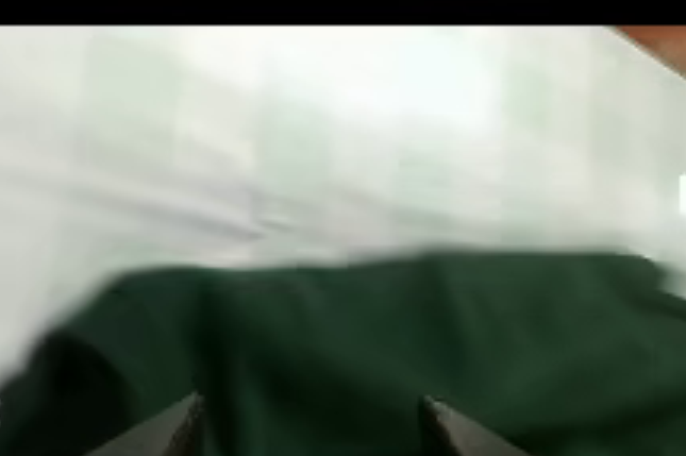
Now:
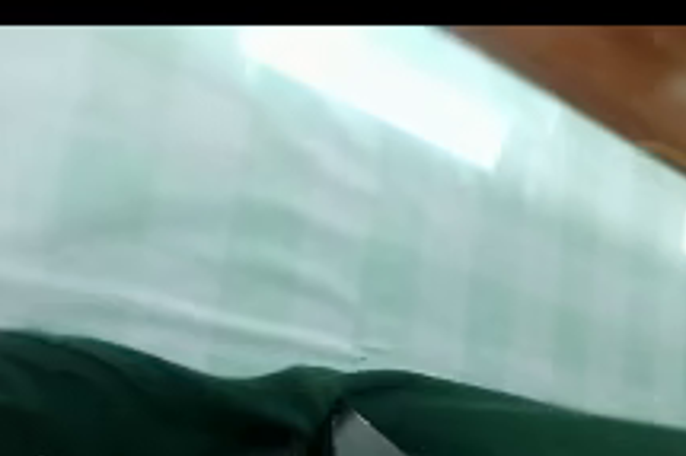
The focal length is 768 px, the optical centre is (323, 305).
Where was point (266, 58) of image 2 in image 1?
out of view
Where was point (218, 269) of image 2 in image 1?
[72, 116]
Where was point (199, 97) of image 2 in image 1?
out of view
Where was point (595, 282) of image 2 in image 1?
[546, 161]
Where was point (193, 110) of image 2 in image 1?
out of view
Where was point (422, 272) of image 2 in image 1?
[335, 137]
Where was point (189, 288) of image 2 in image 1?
[35, 136]
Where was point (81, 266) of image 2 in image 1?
out of view
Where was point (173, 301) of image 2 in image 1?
[14, 149]
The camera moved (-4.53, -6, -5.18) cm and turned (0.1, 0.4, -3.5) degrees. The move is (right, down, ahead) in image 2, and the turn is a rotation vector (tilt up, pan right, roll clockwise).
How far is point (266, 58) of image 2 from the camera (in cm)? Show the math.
In image 1: out of view, so can't triangulate
Depth by eye ≈ 36.6 cm
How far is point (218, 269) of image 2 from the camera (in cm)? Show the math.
In image 1: (72, 116)
Lens distortion: small
With the camera's turn undone = (72, 116) rotated by (-0.1, -0.4, 3.5) degrees = (78, 102)
Parallax in y = 102 − 269 = -167 px
Pixels from centre = 102 − 305 = -203 px
Depth = (focal length × move down − pixels from centre × move ahead) ÷ parallax = (768 × (-6) − (-203) × (-5.18)) ÷ (-167) = (-4608 − 1051.54) ÷ (-167) = -5659.54 ÷ (-167) = 33.9 cm
